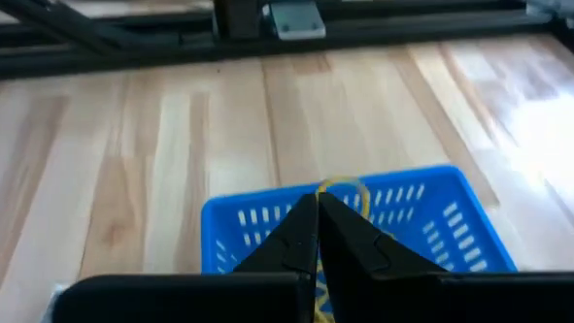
Question: I want to know how far the blue tray at (x=431, y=212) is from the camera. Report lengths in centimetres. Reply in plain English.
Answer: It's about 20.4 cm away.

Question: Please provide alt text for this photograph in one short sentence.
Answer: A dark gripper is positioned over a perforated container on a striped wooden surface.

Question: What's the depth to the spot at (x=161, y=231) (centimetres)? Reply in plain English.
Answer: 22.5 cm or so.

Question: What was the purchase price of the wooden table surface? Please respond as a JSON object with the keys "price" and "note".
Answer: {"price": null, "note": "The price cannot be determined from the photograph."}

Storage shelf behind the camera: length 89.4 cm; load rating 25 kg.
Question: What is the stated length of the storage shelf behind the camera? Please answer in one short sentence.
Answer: The stated length of the storage shelf is 89.4 cm.

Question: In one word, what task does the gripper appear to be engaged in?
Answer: Grasping

